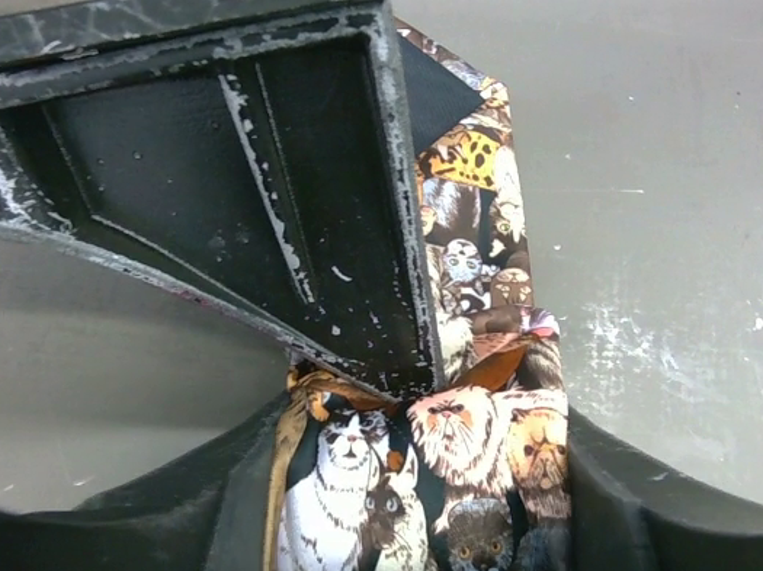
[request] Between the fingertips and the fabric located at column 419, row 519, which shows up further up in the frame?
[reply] the fingertips
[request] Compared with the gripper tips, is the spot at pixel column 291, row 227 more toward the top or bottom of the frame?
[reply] top
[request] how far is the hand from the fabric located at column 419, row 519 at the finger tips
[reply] 5 cm
